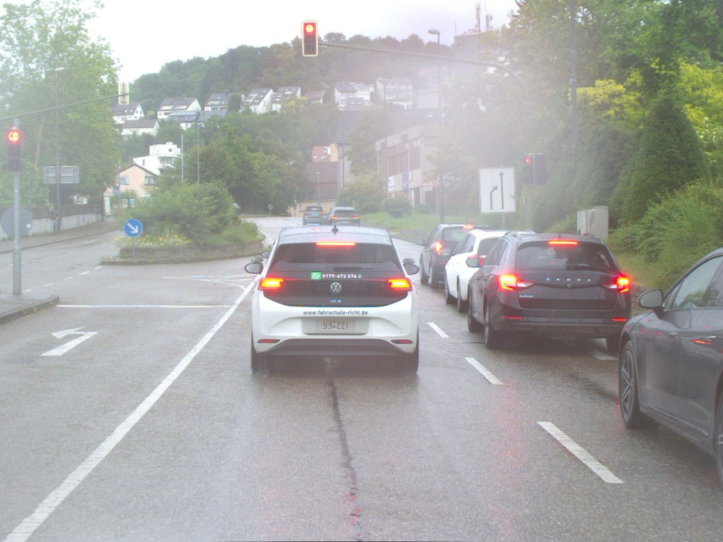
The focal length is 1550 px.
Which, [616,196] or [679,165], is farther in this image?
[616,196]

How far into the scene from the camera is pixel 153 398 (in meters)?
13.9

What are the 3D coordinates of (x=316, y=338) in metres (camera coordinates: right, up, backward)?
(-0.46, -0.67, -15.48)

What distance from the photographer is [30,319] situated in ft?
79.8

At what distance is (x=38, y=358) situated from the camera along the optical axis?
17684 mm

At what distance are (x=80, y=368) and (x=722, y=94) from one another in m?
48.4

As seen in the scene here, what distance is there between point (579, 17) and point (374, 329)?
52.4 metres

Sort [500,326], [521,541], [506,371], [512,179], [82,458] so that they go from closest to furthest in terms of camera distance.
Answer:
1. [521,541]
2. [82,458]
3. [506,371]
4. [500,326]
5. [512,179]

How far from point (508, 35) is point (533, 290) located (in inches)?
2176

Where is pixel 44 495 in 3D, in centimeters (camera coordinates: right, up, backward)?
(-184, -130, -896)

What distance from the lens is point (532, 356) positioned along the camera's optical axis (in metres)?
18.8

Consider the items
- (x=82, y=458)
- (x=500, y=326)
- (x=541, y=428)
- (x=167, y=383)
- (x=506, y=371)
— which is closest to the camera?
(x=82, y=458)

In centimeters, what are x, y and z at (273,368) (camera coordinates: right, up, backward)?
(-89, -98, -1564)

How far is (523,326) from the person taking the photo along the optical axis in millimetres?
18790

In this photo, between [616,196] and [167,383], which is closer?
[167,383]

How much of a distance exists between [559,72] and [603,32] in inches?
104

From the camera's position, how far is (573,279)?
61.3 ft

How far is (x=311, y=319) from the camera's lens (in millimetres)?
15498

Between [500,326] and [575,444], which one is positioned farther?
[500,326]

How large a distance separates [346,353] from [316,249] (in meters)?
1.09

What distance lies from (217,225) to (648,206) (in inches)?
674

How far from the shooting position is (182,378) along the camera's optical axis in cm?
1584

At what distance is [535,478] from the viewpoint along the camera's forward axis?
980 centimetres
